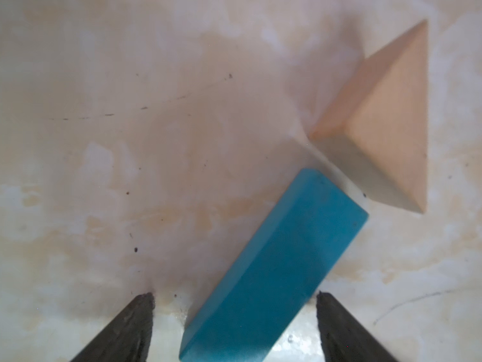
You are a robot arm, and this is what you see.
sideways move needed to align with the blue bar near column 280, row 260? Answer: 1.9 cm right, roughly.
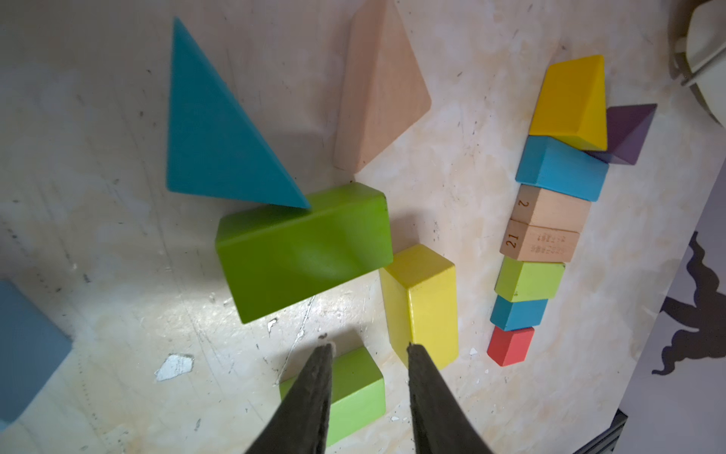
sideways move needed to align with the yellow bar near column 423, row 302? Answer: 2.8 cm right, roughly.
